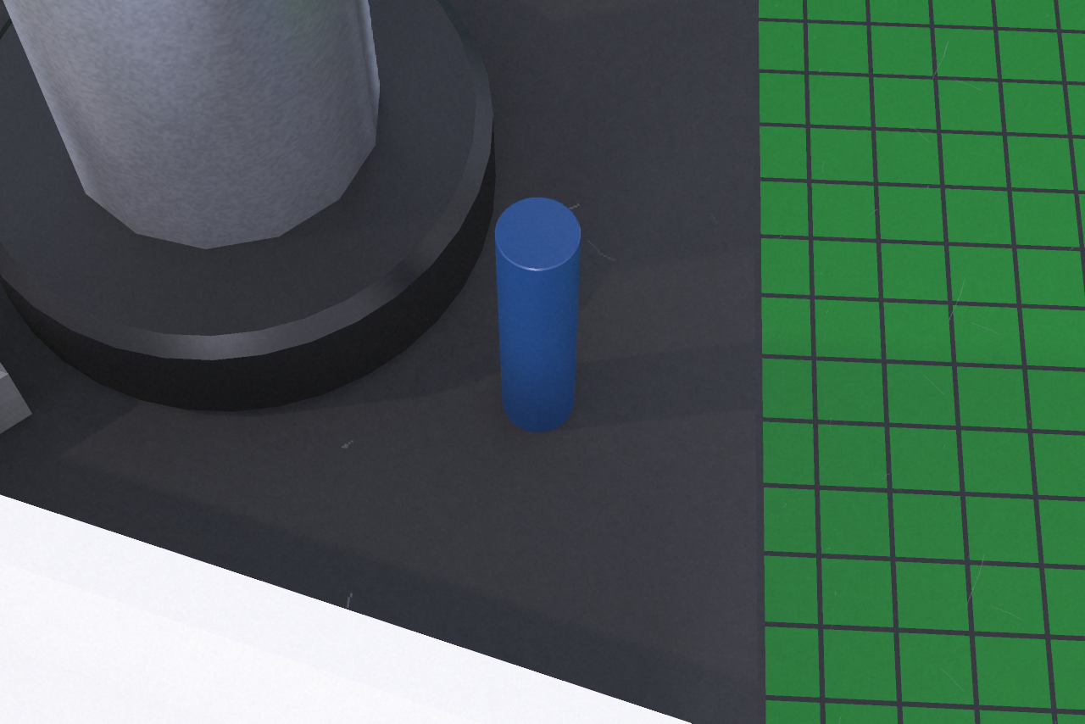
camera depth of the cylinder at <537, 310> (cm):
37
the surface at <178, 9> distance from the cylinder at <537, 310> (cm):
9
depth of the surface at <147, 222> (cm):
40
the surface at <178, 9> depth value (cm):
33
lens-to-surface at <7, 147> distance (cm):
41
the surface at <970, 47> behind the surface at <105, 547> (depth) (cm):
93
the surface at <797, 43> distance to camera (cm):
126
